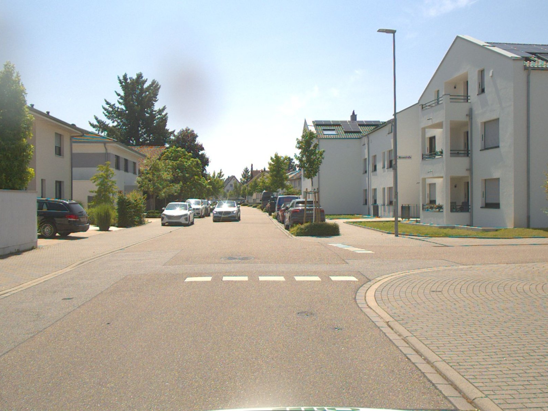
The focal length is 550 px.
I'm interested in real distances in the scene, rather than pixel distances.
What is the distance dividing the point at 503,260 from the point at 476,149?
55.9ft

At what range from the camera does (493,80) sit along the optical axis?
27.6 m

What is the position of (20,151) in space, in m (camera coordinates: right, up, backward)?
(-7.88, 1.59, -17.40)

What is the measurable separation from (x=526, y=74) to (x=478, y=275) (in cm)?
1883

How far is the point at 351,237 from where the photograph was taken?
21.9m

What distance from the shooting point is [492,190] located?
92.5 feet

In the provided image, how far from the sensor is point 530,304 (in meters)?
7.86

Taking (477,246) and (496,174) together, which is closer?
(477,246)

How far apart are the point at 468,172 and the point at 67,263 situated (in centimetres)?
2265

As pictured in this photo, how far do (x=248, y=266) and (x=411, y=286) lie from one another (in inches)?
154

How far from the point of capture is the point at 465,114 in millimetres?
29914

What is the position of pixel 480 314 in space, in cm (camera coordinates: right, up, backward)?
(273, -138, -726)

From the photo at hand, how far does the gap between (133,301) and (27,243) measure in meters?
10.4

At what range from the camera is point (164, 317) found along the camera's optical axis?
725 centimetres

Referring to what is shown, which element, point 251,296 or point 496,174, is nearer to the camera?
point 251,296

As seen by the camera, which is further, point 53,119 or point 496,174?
point 53,119

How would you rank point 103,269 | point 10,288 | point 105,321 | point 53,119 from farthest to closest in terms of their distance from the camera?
point 53,119, point 103,269, point 10,288, point 105,321

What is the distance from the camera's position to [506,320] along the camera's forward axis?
685 centimetres

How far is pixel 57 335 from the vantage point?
6.50 meters

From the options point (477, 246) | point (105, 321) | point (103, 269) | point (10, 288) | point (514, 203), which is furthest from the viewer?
point (514, 203)

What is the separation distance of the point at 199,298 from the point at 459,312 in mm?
3833

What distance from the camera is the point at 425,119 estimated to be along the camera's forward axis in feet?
106

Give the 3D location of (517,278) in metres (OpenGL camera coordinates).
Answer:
(4.59, -1.31, -10.35)
